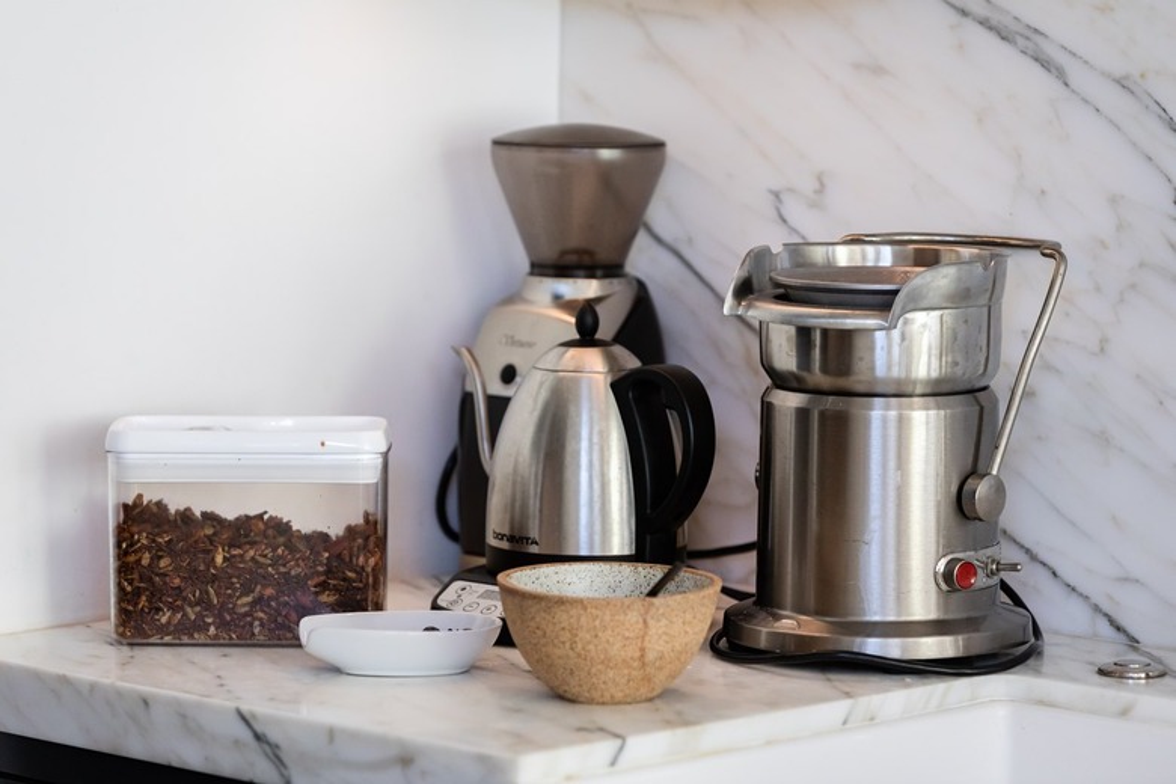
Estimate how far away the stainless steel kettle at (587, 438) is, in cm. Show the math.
Edges: (585, 301), (585, 560)
True size ≈ 17.9 cm
Apparent size = 560 - 301 = 259 px
Focal length ≈ 2970 px
Depth = focal length × true size / apparent size = 2970 × 17.9 / 259 = 205.3 cm
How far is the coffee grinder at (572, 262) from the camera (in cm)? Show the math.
Edges: (529, 129), (475, 589)
True size ≈ 34.8 cm
Apparent size = √((529 - 475)² + (589 - 129)²) = 463 px
Depth = focal length × true size / apparent size = 2970 × 34.8 / 463 = 223.2 cm
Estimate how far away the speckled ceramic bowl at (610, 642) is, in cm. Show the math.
Edges: (501, 604), (719, 604)
True size ≈ 13.5 cm
Apparent size = 719 - 501 = 218 px
Depth = focal length × true size / apparent size = 2970 × 13.5 / 218 = 183.9 cm
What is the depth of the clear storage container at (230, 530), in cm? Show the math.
Edges: (108, 530), (388, 530)
True size ≈ 18.8 cm
Apparent size = 388 - 108 = 280 px
Depth = focal length × true size / apparent size = 2970 × 18.8 / 280 = 199.4 cm
